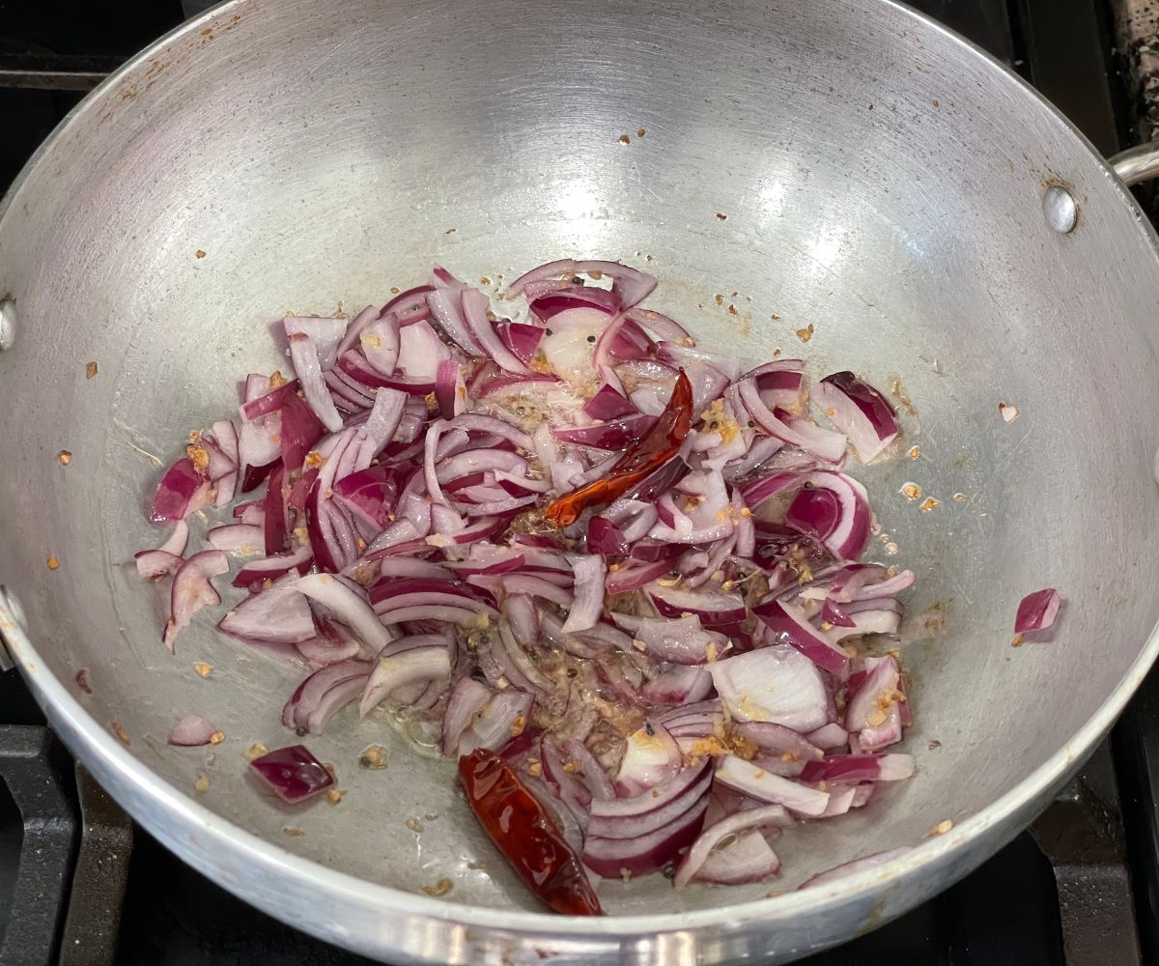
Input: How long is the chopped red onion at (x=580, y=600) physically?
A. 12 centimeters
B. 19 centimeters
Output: B. 19 centimeters
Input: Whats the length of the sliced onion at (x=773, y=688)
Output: 3 centimeters
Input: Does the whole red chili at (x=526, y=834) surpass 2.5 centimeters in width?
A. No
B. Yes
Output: A. No
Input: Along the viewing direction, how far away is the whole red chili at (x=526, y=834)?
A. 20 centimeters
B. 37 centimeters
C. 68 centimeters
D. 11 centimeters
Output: B. 37 centimeters
